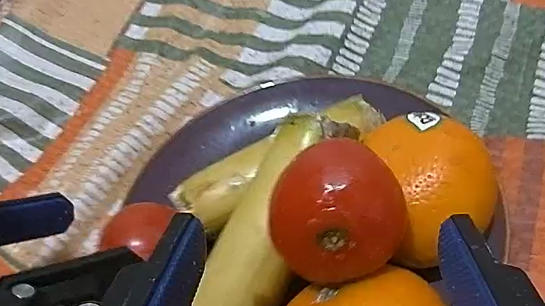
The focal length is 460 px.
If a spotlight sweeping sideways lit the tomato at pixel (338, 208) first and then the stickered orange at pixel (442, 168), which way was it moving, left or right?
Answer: right
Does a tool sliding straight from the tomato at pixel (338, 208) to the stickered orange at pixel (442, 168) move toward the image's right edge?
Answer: yes
